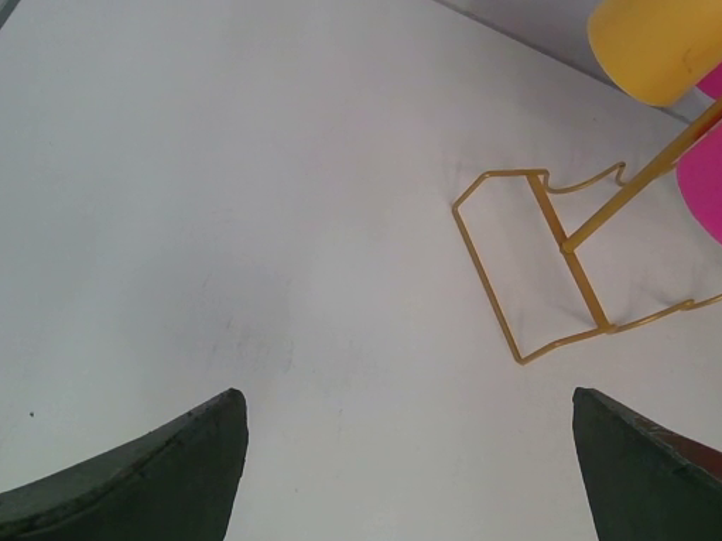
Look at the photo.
- Q: lateral offset of the yellow cup at (656, 43) from the end effector's fingertips. Measure in mm. No need to be exact. Leave out the unit. Use signs: + is left.
= -141
- How far does the TCP still need to travel forward to reach the level of the yellow cup at (656, 43)? Measure in mm. No need to be exact. Leave out the unit.
= 245
